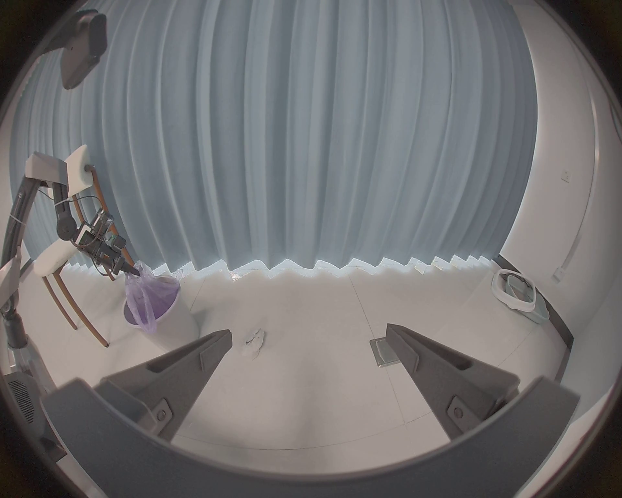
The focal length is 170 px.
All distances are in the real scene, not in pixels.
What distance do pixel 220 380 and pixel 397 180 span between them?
41.87 inches

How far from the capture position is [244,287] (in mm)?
802

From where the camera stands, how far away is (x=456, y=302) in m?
0.738

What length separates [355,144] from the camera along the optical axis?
1.953 ft

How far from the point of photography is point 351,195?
27.91 inches

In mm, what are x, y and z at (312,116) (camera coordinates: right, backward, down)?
(1, -506, -482)

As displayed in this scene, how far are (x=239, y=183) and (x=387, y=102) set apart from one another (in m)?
0.715

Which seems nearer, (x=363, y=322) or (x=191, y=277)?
(x=363, y=322)

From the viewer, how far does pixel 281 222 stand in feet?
2.593

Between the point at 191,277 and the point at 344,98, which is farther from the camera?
the point at 191,277

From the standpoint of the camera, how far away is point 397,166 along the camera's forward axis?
0.660 meters

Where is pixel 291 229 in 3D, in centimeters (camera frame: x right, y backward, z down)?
(-10.0, -83.2, -10.4)

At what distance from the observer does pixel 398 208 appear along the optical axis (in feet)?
2.560

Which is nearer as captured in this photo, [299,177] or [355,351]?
[355,351]

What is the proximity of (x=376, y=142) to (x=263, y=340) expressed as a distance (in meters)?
0.918

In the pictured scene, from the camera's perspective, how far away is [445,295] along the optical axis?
30.80 inches

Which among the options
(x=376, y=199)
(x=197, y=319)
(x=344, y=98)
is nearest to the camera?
(x=344, y=98)

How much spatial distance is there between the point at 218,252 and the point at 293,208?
50.1 cm

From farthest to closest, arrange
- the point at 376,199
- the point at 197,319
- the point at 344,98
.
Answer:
the point at 376,199, the point at 197,319, the point at 344,98

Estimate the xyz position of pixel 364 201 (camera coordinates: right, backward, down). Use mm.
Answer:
(248, -752, -231)

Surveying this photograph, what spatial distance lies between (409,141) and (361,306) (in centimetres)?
77.4

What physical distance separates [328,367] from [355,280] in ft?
1.568

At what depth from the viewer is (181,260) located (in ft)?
2.698
